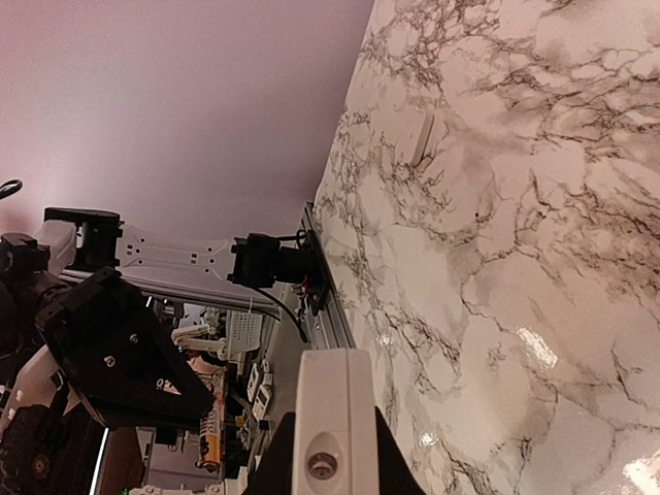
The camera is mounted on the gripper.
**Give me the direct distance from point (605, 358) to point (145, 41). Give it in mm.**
810 millimetres

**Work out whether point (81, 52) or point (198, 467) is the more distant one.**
point (198, 467)

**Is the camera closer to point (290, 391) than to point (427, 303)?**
no

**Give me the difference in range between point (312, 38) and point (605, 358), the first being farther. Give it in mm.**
509 millimetres

